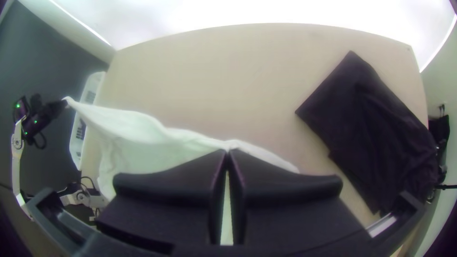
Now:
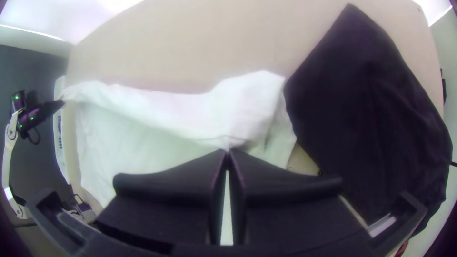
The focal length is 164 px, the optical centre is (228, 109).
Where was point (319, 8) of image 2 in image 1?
[331, 54]
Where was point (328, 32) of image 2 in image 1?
[335, 68]
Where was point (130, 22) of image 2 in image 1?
[193, 42]
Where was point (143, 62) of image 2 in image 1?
[205, 73]
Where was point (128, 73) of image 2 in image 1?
[190, 79]
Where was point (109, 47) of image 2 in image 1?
[170, 57]
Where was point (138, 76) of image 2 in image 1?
[200, 83]
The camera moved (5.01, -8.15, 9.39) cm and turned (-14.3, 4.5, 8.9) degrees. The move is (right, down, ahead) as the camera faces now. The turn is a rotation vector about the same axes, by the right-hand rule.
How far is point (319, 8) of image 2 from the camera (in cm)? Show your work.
Same point in image 1: (331, 54)
Lens distortion: too large to triangulate
Depth ≈ 16.9 cm
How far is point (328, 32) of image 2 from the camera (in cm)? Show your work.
Same point in image 1: (335, 68)
Lens distortion: too large to triangulate
Depth ≈ 14.7 cm
